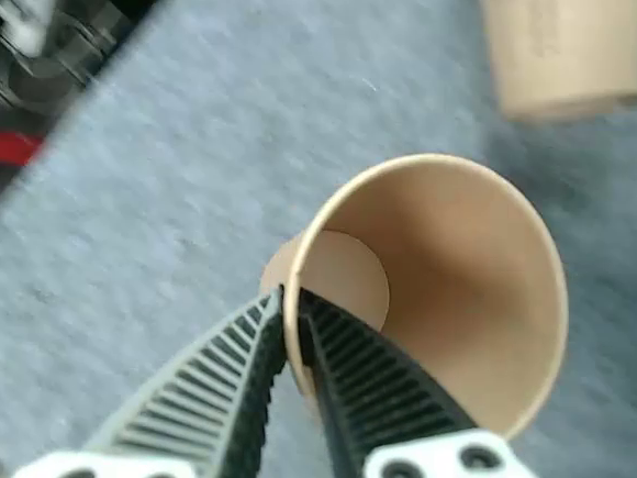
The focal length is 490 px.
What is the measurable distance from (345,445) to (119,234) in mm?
212

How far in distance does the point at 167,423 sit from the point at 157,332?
0.579 ft

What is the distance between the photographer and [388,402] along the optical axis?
9.1 cm

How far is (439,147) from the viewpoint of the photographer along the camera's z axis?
229 mm

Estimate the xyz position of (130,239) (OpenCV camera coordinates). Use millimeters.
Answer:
(-98, 0, 260)

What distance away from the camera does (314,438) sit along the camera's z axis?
234mm

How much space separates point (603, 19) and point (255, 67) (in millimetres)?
152

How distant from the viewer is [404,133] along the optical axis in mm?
232

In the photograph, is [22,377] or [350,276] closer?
[350,276]

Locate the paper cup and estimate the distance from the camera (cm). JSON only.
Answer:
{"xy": [464, 291], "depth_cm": 17.2}

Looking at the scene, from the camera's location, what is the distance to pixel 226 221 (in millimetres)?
249

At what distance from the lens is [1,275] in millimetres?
274

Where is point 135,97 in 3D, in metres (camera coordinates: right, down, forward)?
(-0.095, -0.073, 0.262)

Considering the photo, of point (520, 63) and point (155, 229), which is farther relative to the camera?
point (155, 229)

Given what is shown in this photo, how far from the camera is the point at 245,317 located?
116 millimetres

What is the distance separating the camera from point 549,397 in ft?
0.697

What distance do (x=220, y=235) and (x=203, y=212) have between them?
0.015 metres
